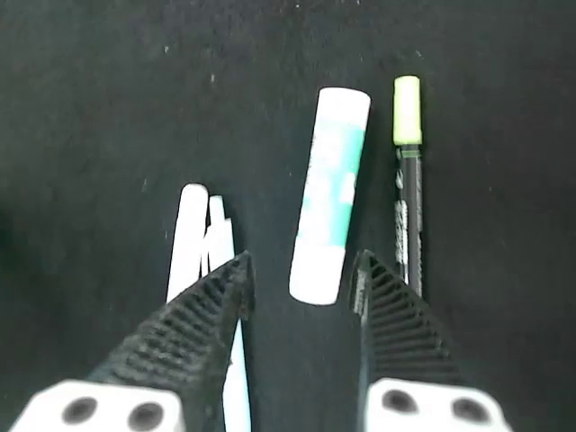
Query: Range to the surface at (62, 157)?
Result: Approximately 18.7 centimeters.
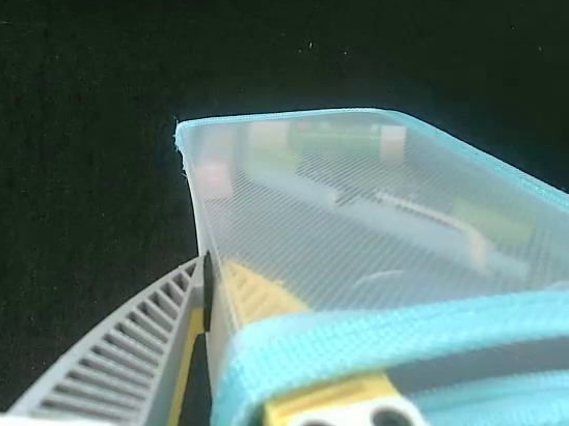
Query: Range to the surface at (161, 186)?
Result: Approximately 32.0 centimeters.
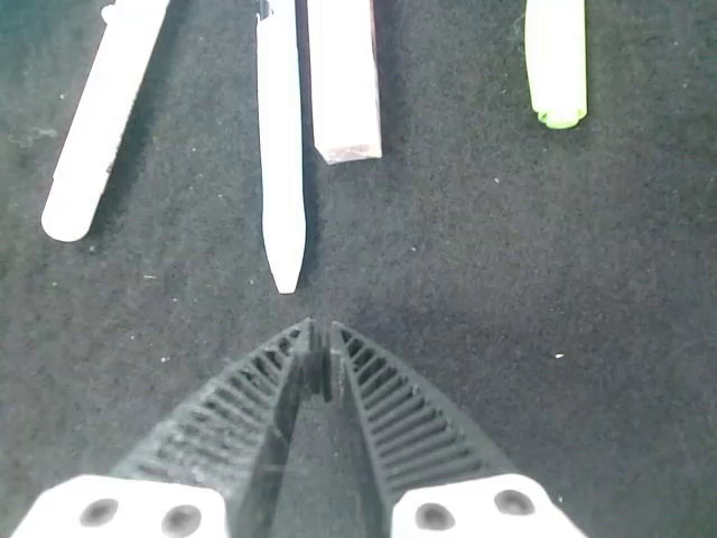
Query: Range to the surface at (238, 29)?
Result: Approximately 15.2 centimeters.
